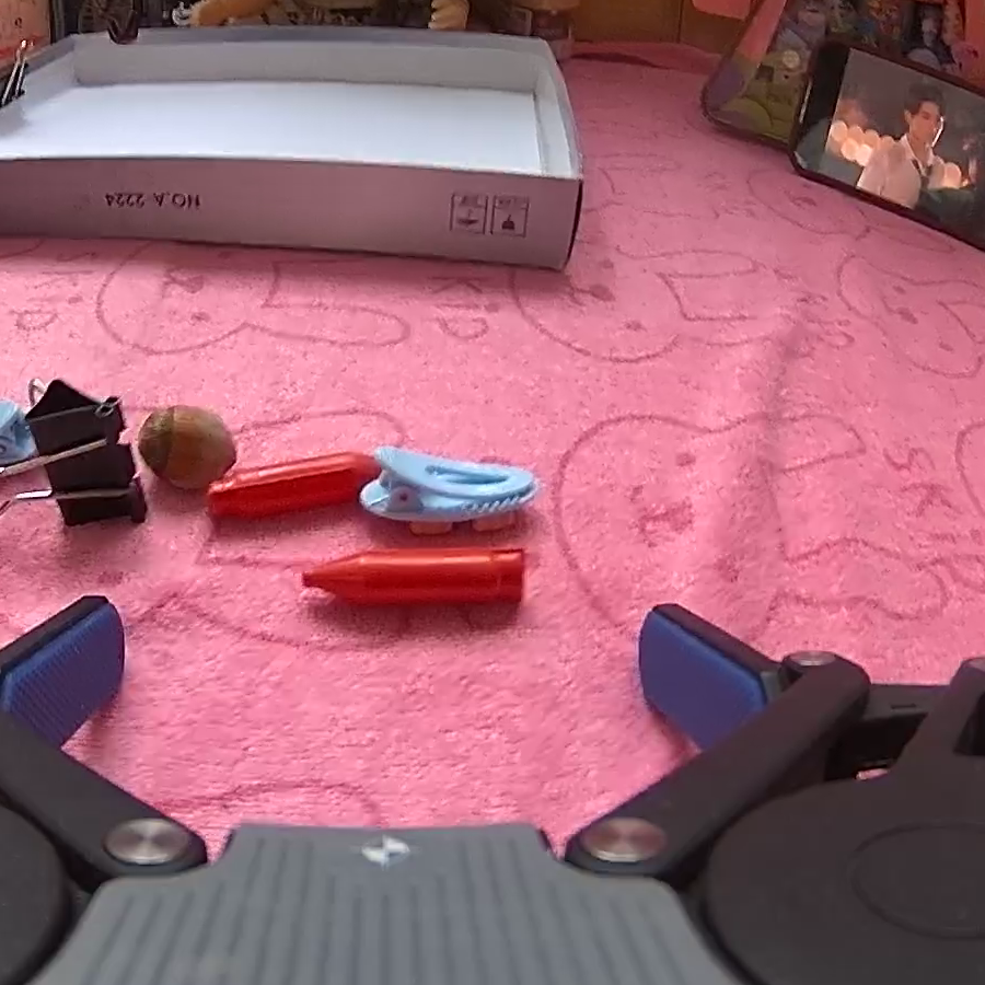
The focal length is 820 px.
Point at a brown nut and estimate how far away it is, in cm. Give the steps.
Location: (183, 449)
Edge pixels: (153, 411), (219, 477)
Apparent size = sqrt((219 - 153)^2 + (477 - 411)^2) = 93 px
Real size: about 2.2 cm
Depth = focal length * real size / apparent size = 820 * 2.2 / 93 = 19.4 cm
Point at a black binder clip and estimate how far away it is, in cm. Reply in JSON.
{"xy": [79, 454], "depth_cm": 17.3}
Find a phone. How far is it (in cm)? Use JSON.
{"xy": [941, 154], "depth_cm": 33.5}
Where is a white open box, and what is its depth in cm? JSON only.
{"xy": [223, 209], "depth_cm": 28.4}
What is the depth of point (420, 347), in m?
0.246
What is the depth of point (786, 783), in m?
0.066
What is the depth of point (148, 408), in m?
0.221
